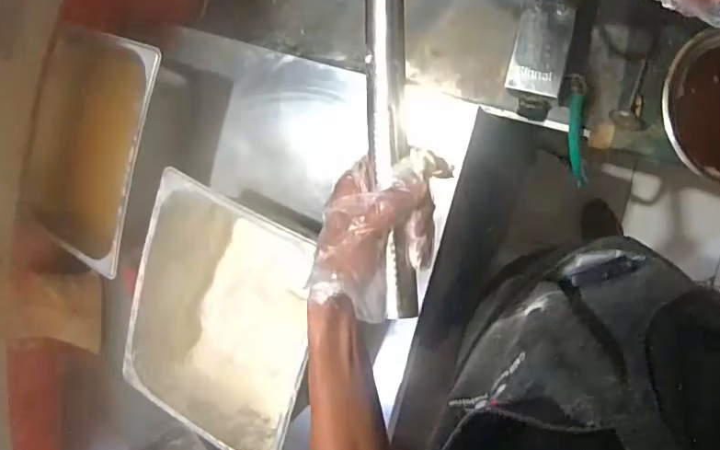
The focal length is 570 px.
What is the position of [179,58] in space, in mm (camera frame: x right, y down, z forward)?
(-305, -255, 870)

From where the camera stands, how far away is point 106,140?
88.4 centimetres

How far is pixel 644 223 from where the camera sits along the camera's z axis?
4.493 feet

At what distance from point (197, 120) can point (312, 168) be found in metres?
0.227

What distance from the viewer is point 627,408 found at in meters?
0.280

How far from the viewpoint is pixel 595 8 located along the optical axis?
0.828 meters

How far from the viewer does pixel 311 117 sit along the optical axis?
767 mm

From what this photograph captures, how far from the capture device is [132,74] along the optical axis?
2.833 ft

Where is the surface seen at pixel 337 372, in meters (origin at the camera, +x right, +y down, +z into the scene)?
(-0.022, 0.122, 0.459)

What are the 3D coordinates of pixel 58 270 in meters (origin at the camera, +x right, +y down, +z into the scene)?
(-0.540, 0.105, 0.911)

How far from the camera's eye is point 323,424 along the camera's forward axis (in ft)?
1.521

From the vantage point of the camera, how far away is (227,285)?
2.721 feet

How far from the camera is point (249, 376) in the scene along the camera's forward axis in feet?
2.681
